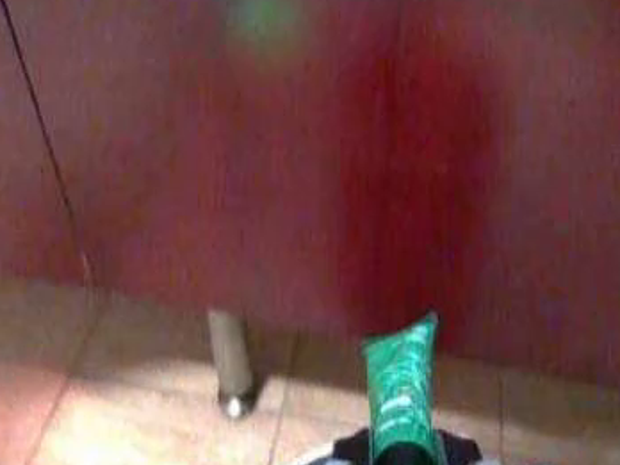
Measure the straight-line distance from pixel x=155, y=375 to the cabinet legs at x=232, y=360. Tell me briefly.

Roughly 15.2 cm.

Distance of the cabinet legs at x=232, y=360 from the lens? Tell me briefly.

About 76.0 cm from the camera.

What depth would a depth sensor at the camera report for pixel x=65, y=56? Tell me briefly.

The camera is 51.9 cm from pixel x=65, y=56.

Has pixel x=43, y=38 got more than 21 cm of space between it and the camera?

Yes

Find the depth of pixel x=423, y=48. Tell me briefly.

Somewhere near 44.7 cm.

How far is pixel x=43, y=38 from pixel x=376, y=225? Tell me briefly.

I'd say 30.6 cm.

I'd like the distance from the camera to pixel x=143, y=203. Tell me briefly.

58.8 cm or so.

